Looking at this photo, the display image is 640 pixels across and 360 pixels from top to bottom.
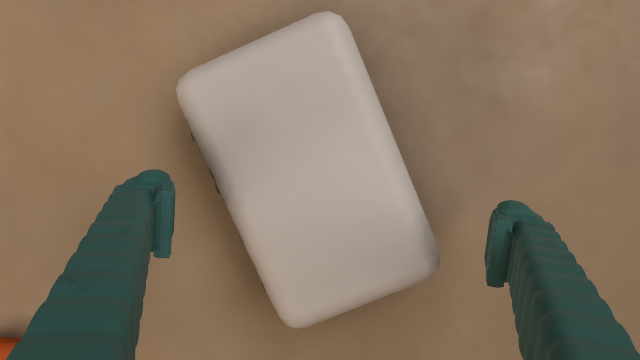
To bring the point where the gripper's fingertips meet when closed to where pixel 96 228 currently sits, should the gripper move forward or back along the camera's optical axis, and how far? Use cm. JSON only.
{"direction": "back", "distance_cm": 11.6}

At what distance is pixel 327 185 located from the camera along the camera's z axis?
305 mm

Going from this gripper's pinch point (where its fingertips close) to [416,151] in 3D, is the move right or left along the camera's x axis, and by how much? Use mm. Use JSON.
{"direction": "right", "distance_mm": 69}

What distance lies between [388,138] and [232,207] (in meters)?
0.11

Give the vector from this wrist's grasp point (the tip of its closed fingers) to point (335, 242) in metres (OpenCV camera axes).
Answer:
(0.003, 0.014, 0.009)

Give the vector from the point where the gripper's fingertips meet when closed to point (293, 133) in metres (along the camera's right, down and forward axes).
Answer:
(-0.023, -0.055, -0.002)

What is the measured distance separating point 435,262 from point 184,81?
198 mm

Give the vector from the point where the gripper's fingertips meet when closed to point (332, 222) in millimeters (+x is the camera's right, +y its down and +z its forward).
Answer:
(1, 1, 7)

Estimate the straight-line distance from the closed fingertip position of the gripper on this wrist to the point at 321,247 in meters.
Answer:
0.02

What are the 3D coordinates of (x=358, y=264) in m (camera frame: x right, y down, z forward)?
(0.025, 0.055, 0.313)

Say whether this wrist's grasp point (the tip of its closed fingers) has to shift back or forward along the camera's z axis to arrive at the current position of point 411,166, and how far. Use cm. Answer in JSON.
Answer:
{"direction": "forward", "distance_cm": 8.0}

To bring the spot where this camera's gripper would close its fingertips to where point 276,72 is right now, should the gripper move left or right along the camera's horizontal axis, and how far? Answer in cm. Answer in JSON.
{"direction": "left", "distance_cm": 3.3}

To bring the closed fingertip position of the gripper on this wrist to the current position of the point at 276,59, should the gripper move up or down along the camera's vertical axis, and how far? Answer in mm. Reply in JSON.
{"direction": "up", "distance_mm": 99}

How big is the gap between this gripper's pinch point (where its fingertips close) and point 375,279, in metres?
0.05

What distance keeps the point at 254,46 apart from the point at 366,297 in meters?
0.18

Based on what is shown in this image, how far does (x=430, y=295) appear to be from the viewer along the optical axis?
400mm

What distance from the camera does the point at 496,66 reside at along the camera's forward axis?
1.208 ft

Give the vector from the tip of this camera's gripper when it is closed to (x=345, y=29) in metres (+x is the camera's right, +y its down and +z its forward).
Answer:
(0.009, -0.118, -0.007)

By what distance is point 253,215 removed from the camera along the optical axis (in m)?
0.31

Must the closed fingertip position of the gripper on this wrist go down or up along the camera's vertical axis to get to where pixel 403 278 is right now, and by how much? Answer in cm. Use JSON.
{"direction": "down", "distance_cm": 3.8}
